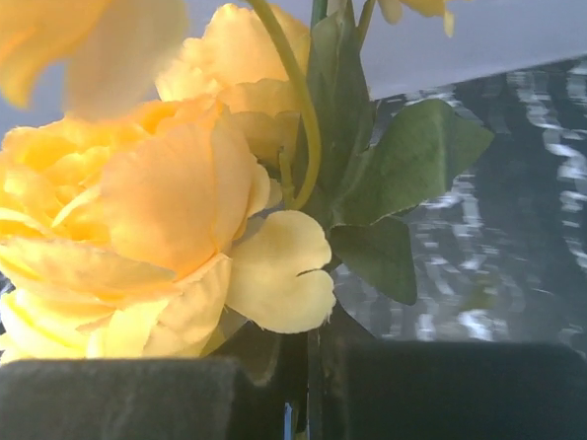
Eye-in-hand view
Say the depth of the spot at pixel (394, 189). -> 125 mm
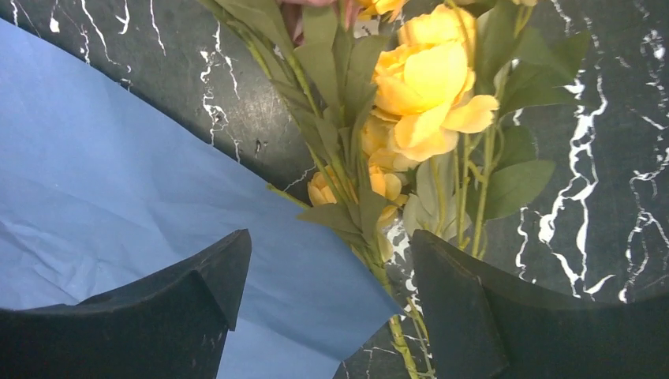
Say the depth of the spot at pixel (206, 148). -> 211 mm
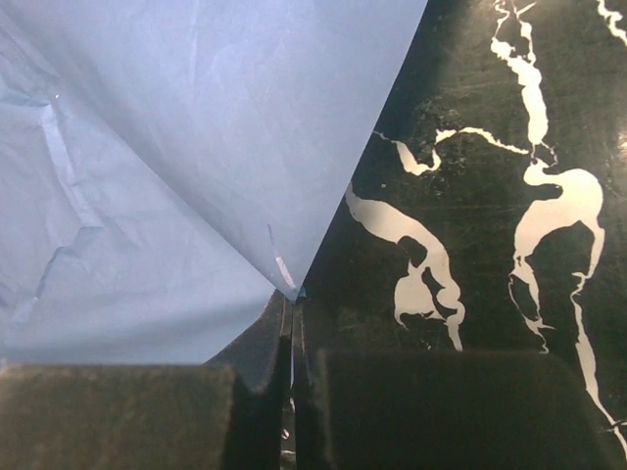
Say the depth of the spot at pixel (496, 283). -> 120 mm
